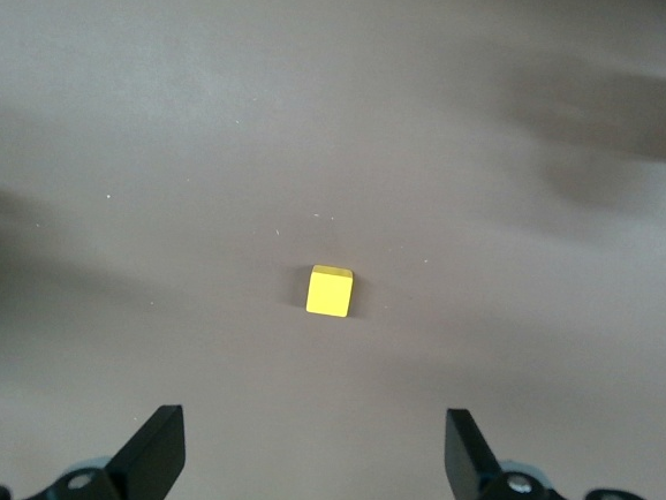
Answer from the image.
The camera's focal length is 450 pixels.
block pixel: (330, 290)
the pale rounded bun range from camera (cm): Not found.
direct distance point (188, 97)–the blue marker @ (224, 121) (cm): Not in frame.
